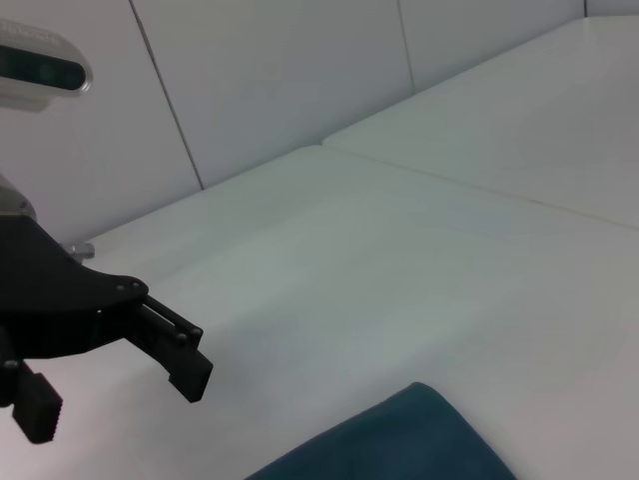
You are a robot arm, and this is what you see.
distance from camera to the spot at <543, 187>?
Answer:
approx. 57.4 centimeters
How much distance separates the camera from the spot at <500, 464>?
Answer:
approx. 31.2 centimeters
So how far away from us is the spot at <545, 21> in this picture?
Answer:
approx. 107.2 centimeters
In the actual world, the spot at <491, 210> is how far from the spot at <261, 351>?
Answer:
approx. 25.3 centimeters
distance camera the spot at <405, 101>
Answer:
approx. 95.8 centimeters
